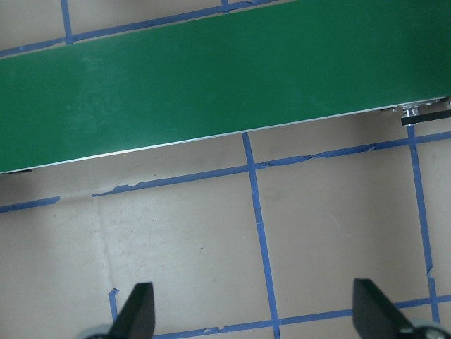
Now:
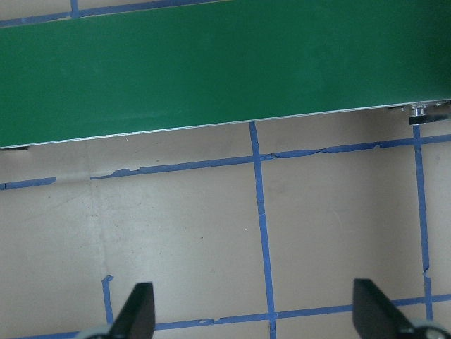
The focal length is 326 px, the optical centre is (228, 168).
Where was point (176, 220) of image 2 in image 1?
[176, 232]
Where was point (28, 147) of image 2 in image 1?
[32, 170]
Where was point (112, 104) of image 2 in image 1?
[106, 124]
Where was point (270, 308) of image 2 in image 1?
[273, 315]
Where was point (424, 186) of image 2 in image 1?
[422, 185]
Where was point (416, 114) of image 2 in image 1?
[407, 115]
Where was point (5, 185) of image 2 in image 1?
[13, 206]
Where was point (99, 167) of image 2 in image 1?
[100, 184]
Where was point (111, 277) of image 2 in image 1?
[117, 291]
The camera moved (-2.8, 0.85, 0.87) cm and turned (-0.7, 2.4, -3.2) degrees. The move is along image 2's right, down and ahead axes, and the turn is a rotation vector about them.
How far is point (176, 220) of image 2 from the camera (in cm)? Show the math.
Match in image 1: (176, 232)
Lens distortion: small
With the camera's turn undone = (176, 232) rotated by (0.7, -2.4, 3.2) degrees = (159, 225)
Shift in x = 159 - 176 = -17 px
Pixels from centre = 159 - 228 = -69 px
Depth = (focal length * move right - pixels from centre * move ahead) / shift = (326 * (-2.8) - (-69) * 0.87) / (-17) = (-912.8 - (-60.03)) / (-17) = -852.77 / (-17) = 50.2 cm
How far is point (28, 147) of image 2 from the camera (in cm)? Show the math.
Match in image 1: (32, 170)
Lens distortion: small
With the camera's turn undone = (32, 170) rotated by (0.7, -2.4, 3.2) degrees = (13, 154)
Shift in x = 13 - 28 = -15 px
Pixels from centre = 13 - 228 = -215 px
Depth = (focal length * move right - pixels from centre * move ahead) / shift = (326 * (-2.8) - (-215) * 0.87) / (-15) = (-912.8 - (-187.05)) / (-15) = -725.75 / (-15) = 48.4 cm
